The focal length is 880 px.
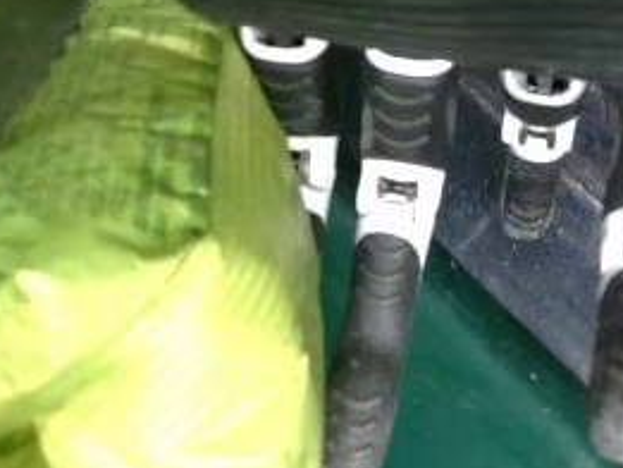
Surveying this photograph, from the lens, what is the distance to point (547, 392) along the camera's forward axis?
19.6 centimetres

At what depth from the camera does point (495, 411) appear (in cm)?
18.3

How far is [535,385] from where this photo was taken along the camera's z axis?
19.7 centimetres

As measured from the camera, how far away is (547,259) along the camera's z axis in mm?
197

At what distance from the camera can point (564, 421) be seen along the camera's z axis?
0.192 meters

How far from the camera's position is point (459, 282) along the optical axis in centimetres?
21.1

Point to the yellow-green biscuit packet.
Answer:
[134,297]
